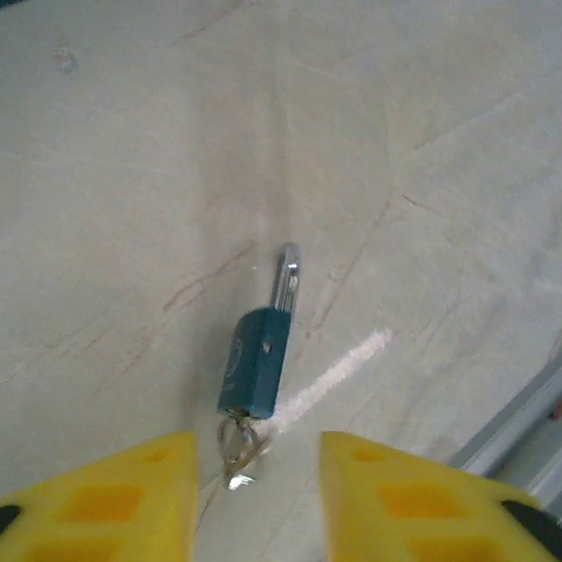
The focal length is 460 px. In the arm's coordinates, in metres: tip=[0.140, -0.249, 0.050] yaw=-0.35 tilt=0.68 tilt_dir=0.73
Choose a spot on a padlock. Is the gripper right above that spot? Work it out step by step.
Padlock: pixel (259, 357)
Spot straight below the gripper: (211, 427)
Gap right in the image ≈ 0.008 m
Gap up in the image ≈ 0.020 m
Image right, in the arm's axes = (cos(yaw), sin(yaw)) = (cos(-0.35), sin(-0.35)) = (0.939, -0.343)
Image up, in the arm's axes = (-sin(yaw), cos(yaw)) = (0.343, 0.939)
Move = gap right × image right + gap up × image up = 0.008 × (0.939, -0.343) + 0.020 × (0.343, 0.939) = (0.014, 0.016) m
Target = tip + move = (0.140, -0.249) + (0.014, 0.016) = (0.154, -0.233) m
Length of the move = √(0.014² + 0.016²) = 0.021 m
Lined up (within 0.02 m)? 0.021 ≥ 0.02, so no
